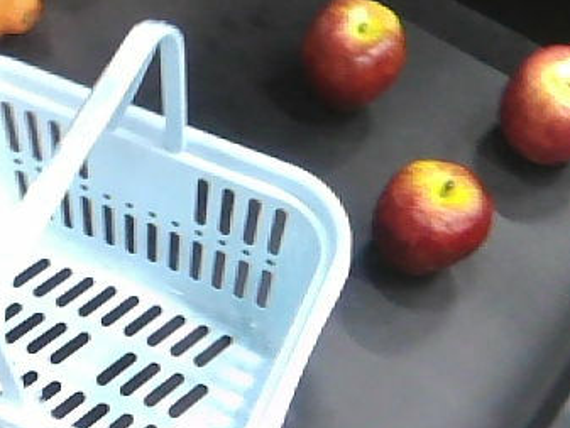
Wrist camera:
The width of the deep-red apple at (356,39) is 77mm.
